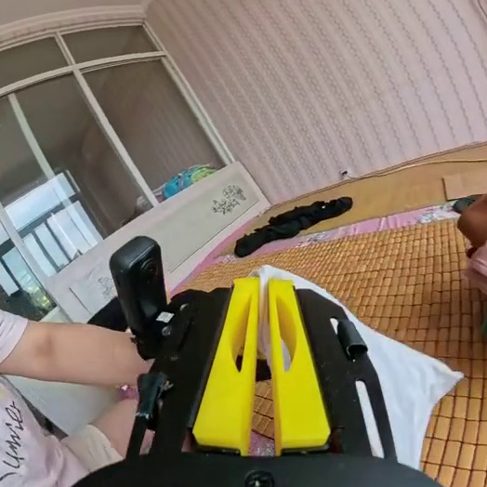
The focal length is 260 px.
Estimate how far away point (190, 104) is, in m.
1.979
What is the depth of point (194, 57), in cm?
172.5
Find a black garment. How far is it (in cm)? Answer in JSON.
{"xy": [288, 224], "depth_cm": 144.9}
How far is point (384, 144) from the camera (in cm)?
156.5
